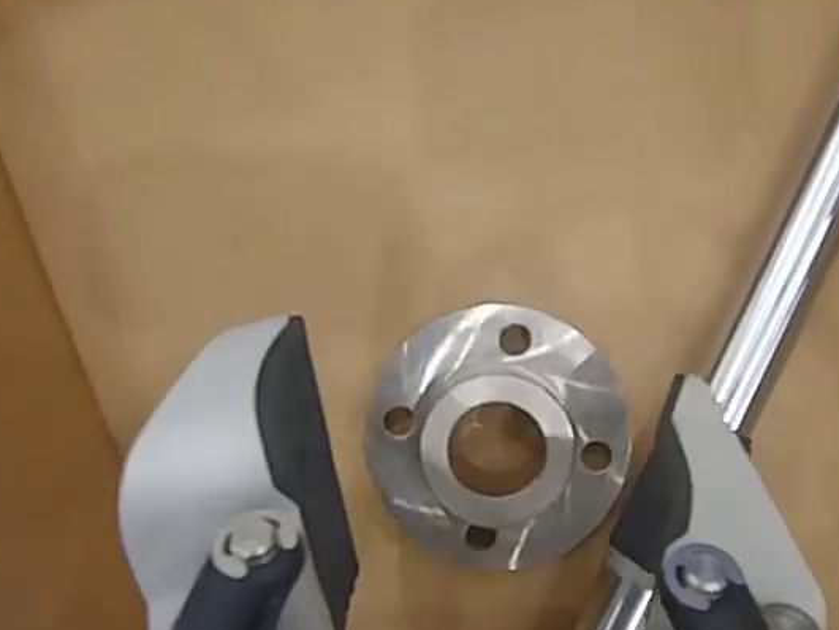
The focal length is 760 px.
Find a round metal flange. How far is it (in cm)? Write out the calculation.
Position in the image: (516, 377)
Endpoints: (449, 313), (547, 557)
Apparent size = sqrt((547 - 449)**2 + (557 - 313)**2) = 263 px
Actual size ~ 5.7 cm
Depth = focal length * actual size / apparent size = 760 * 5.7 / 263 = 16.5 cm
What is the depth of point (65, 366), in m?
0.171
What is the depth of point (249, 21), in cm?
16.7
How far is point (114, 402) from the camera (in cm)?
17.7
